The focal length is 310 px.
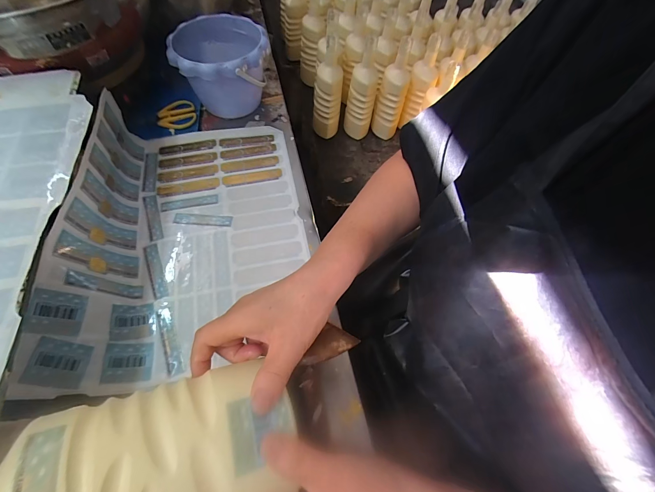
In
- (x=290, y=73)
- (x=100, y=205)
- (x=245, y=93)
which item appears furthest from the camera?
(x=290, y=73)

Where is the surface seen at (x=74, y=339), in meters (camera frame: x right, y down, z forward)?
(-0.264, 0.097, 0.322)

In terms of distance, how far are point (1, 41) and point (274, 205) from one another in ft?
1.186

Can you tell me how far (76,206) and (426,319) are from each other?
1.324ft

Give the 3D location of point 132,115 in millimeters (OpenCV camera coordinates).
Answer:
(-319, -213, 505)

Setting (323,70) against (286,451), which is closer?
(286,451)

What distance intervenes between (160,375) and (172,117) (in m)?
0.424

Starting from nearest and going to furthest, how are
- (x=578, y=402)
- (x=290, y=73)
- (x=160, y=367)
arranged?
1. (x=578, y=402)
2. (x=160, y=367)
3. (x=290, y=73)

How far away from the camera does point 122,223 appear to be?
0.426 meters

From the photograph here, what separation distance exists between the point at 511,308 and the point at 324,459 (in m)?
0.173

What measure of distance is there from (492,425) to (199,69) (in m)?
0.545

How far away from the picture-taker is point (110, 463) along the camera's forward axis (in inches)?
7.54

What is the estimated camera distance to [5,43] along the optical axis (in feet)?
1.183

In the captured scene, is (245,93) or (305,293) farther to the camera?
(245,93)

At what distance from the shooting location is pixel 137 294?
392 mm

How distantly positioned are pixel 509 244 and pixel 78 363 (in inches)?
16.29

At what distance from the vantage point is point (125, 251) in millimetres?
410

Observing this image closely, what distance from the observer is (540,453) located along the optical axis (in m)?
0.203

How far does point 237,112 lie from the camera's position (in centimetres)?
54.9

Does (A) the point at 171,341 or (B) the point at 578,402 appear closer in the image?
(B) the point at 578,402

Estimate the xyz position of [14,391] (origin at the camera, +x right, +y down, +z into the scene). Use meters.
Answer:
(-0.276, 0.128, 0.272)

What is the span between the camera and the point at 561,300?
192 millimetres

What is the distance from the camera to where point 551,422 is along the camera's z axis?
19.9 cm
